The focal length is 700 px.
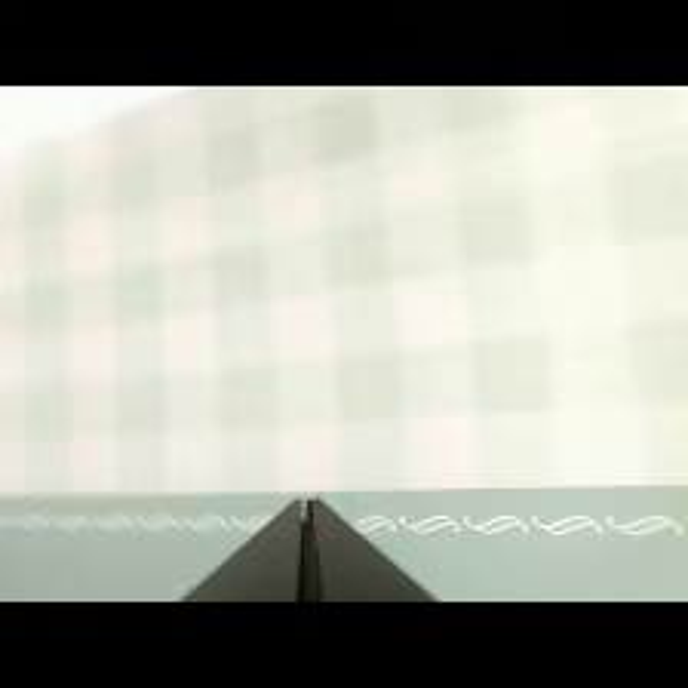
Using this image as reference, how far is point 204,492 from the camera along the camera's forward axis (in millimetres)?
443

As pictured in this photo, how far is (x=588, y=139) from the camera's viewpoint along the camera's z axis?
36.9 cm

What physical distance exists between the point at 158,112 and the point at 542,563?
1.236 feet

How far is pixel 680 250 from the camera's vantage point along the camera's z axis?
0.347 m

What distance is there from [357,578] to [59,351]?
0.401 m

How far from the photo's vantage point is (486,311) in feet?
1.252

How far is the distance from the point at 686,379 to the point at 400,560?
0.172m

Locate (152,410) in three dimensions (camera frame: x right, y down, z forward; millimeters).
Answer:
(-96, 18, 461)

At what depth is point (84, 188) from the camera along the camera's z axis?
1.641ft

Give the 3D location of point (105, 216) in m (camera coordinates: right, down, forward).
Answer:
(-0.134, -0.115, 0.488)

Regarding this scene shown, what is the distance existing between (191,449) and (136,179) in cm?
19.1

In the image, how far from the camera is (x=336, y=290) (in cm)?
41.6

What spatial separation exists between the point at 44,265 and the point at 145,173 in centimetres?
10.0

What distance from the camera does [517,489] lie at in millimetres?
368

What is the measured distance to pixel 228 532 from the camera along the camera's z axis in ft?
1.424

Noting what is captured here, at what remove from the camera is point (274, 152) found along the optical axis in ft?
1.456

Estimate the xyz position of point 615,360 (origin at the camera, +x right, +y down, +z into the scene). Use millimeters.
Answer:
(159, -11, 354)

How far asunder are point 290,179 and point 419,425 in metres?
0.173
